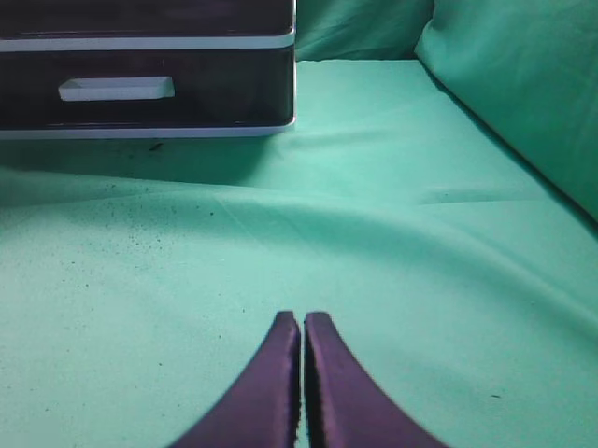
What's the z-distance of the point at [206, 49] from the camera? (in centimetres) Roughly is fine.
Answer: Roughly 43 cm.
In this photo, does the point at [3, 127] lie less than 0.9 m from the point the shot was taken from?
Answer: yes
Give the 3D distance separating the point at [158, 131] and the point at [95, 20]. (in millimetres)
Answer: Roughly 114 mm.
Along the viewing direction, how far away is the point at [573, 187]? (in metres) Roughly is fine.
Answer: Its depth is about 0.37 m.
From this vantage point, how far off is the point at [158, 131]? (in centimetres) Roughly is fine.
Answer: Somewhere near 47 cm.
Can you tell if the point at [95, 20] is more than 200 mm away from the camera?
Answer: yes
